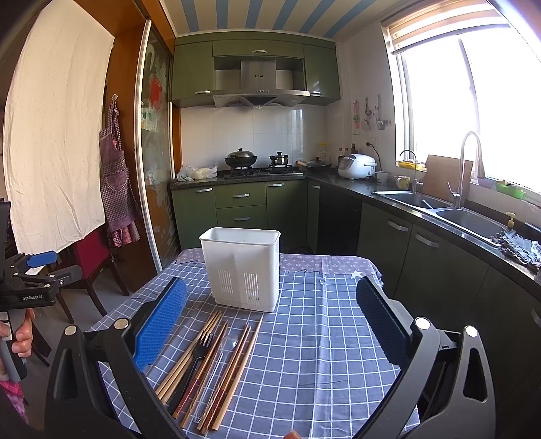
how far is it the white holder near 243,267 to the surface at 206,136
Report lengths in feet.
7.1 ft

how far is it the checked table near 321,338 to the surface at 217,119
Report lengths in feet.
7.7 ft

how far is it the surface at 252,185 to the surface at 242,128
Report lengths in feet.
2.7 ft

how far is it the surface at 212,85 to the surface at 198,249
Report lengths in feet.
5.7 ft

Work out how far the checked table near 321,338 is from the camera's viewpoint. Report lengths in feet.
1.0 ft

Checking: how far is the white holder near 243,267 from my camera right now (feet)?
1.2 ft

